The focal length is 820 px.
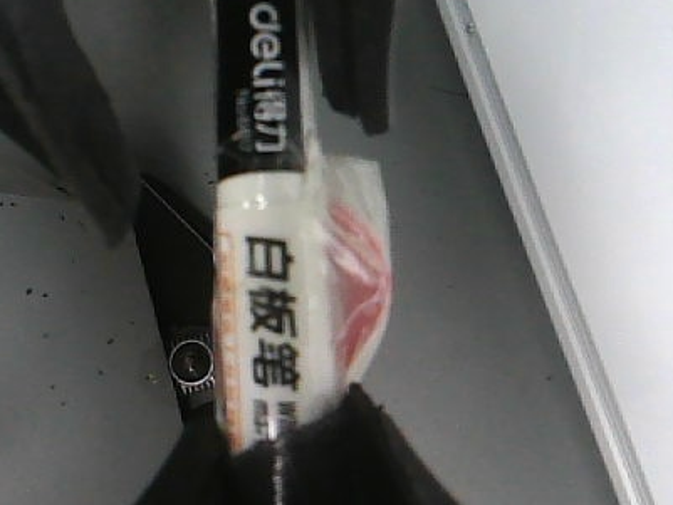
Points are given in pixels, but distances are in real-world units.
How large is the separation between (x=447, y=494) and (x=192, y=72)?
1120 mm

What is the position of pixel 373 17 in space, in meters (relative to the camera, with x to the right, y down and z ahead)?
(0.005, -0.034, 0.122)

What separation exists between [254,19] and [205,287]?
878mm

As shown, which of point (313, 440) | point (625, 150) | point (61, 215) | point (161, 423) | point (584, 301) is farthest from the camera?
point (161, 423)

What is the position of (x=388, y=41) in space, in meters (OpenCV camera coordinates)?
(0.008, -0.032, 0.128)

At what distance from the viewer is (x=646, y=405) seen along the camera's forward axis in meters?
0.376

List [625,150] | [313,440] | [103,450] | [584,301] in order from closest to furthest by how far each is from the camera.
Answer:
[313,440], [625,150], [584,301], [103,450]

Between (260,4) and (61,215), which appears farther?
(61,215)

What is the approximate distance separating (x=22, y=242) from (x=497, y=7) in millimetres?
449

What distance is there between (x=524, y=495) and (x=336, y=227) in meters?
0.989

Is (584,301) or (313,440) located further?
(584,301)

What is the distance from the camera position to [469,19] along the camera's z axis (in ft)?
1.403

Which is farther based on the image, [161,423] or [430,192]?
[430,192]

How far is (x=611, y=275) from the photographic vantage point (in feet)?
1.250

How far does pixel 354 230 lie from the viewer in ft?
0.420

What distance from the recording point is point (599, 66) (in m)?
0.370

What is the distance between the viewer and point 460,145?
112.2 centimetres

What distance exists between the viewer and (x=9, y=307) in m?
0.632

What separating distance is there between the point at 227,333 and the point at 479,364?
986 mm

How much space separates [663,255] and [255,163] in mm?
285

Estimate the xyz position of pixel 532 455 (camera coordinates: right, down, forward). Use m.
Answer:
(0.242, 0.251, 1.046)

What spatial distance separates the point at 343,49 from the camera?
127mm

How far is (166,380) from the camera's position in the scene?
869 millimetres
